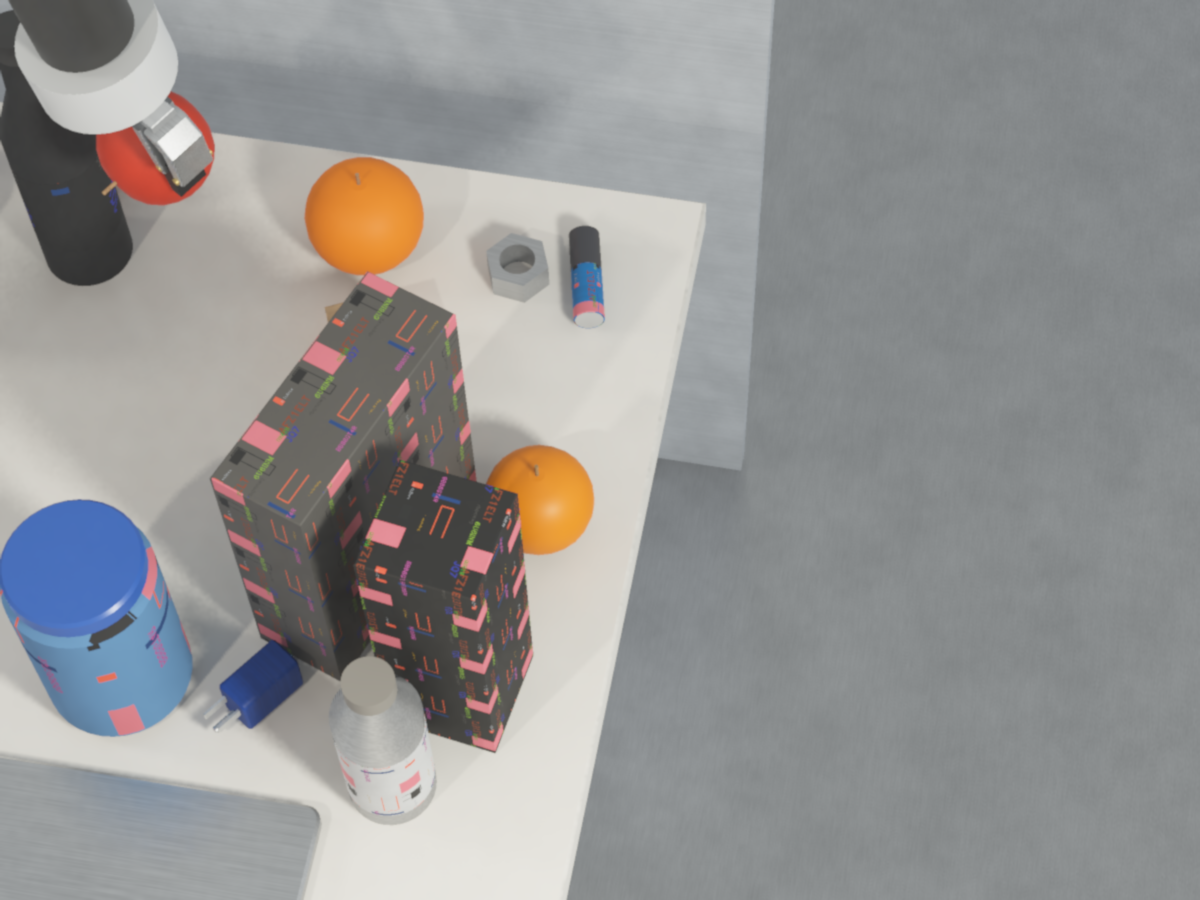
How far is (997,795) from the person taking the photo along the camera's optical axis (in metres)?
2.30

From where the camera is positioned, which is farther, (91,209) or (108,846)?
(91,209)

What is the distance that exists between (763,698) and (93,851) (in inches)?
41.19

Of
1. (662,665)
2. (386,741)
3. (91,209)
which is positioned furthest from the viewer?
(662,665)

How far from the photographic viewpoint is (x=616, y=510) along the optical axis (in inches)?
60.55

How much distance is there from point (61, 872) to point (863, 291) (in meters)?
1.39

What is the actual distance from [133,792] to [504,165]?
834 millimetres

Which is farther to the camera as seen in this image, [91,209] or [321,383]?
[91,209]

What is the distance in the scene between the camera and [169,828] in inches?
55.98

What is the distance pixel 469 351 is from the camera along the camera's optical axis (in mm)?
1601

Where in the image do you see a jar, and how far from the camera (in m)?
(95, 617), 1.339 m

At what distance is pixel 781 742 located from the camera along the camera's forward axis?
233.2 cm

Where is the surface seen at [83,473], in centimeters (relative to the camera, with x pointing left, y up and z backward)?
(33.5, -1.5, -155.9)

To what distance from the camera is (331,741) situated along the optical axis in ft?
4.79

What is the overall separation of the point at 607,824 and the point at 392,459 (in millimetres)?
981

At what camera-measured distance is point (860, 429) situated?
250.8cm

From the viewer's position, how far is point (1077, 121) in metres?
2.71

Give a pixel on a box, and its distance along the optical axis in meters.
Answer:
(449, 599), 1.286 meters

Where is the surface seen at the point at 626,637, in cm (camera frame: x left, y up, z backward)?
(-2.6, -18.6, -239.2)
